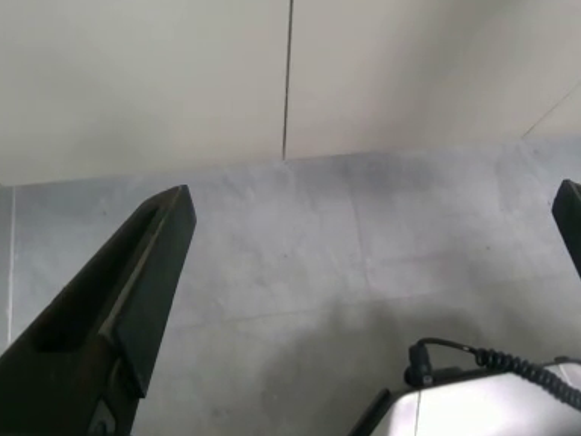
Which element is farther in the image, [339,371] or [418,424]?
[339,371]

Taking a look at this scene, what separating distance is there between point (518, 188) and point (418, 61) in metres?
0.457

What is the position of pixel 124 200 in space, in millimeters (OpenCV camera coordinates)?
(-265, -28, 831)

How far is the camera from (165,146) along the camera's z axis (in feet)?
2.136

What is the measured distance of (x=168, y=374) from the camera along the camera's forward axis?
769 mm

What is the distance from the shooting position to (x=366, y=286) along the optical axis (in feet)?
2.696

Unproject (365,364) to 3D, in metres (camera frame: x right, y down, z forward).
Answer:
(0.120, 0.233, 0.785)

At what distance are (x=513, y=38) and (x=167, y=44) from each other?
0.364 meters

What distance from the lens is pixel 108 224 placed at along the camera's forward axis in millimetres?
823

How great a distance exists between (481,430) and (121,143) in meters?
0.544

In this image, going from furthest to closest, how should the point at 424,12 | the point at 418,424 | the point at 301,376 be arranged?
the point at 301,376 > the point at 418,424 > the point at 424,12

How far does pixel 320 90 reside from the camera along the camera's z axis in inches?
22.60

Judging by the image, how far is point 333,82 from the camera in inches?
22.18

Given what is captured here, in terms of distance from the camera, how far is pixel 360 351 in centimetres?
79.1

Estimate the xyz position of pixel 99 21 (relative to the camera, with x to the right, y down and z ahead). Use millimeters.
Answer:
(-159, -164, 431)

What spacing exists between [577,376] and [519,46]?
0.398m

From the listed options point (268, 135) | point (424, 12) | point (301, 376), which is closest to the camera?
point (424, 12)

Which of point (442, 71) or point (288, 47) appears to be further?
point (442, 71)

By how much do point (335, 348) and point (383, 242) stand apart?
0.644 feet

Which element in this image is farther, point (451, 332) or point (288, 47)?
point (451, 332)

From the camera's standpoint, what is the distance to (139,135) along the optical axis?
61.8 cm

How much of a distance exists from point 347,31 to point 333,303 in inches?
18.24

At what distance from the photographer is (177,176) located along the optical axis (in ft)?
2.761
